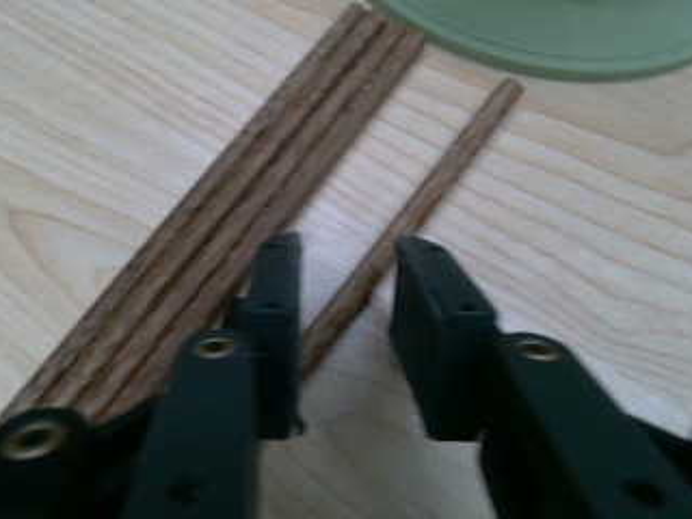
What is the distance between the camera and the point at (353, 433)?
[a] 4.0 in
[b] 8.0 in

a

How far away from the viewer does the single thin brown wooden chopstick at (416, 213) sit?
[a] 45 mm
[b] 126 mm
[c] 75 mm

b

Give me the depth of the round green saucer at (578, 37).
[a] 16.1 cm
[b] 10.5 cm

a

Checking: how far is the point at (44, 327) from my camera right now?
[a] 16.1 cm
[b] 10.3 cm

b

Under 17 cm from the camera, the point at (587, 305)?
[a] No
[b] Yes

b

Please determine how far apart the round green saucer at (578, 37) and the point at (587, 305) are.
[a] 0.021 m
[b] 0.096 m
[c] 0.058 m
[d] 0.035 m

b

